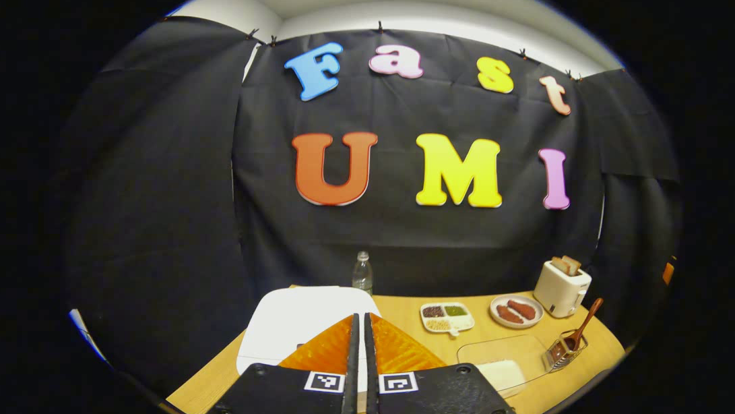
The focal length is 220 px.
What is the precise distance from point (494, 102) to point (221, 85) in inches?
43.22

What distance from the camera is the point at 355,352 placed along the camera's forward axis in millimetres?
85

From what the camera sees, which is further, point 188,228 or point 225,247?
point 225,247

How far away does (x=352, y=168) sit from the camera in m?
0.74

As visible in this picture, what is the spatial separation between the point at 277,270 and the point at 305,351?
2.649 feet

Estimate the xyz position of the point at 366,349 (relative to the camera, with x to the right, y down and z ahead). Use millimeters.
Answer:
(-1, 82, 88)

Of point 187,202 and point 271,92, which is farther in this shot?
point 271,92

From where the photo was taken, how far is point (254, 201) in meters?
0.75

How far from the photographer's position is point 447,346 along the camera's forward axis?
15.63 inches

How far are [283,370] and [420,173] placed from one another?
0.74 metres

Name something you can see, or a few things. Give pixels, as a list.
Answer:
- spoon (586, 320)
- white rice cooker (291, 319)
- water bottle (362, 272)

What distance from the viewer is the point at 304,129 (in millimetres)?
743

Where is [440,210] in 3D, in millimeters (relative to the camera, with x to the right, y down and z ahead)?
(258, 13, 733)

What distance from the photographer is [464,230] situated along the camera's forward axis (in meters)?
0.73

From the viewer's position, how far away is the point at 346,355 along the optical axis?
0.08m

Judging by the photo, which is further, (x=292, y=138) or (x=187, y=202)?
(x=292, y=138)

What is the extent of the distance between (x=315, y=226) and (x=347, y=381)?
72.0 centimetres

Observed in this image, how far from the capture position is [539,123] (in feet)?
2.04
